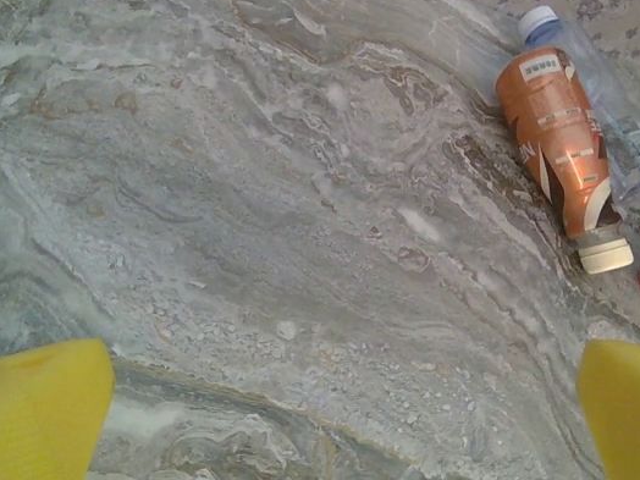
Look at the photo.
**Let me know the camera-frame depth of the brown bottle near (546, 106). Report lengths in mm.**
339 mm.

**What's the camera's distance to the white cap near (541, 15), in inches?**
16.3 in.

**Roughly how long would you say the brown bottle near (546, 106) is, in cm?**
16.4 cm.

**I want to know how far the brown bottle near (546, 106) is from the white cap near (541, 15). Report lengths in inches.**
4.9 in.

